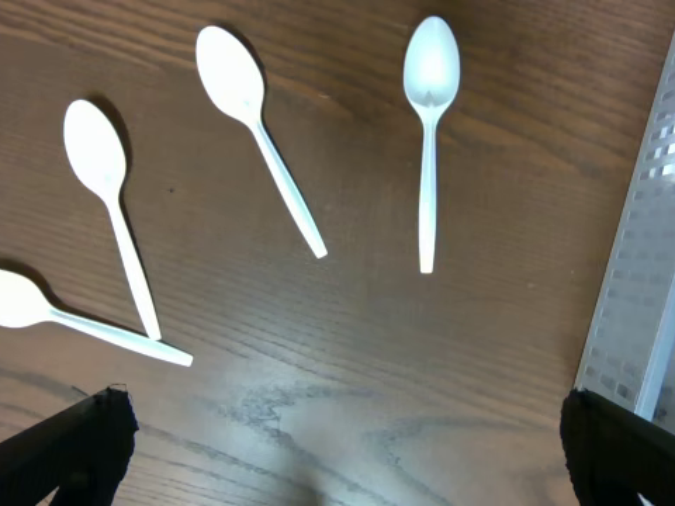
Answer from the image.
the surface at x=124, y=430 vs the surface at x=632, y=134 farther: surface at x=632, y=134
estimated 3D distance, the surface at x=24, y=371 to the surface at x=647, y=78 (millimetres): 482
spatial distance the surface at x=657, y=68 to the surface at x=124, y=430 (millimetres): 377
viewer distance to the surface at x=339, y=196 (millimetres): 315
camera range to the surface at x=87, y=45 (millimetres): 315
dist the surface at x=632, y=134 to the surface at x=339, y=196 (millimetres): 206
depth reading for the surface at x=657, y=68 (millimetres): 308
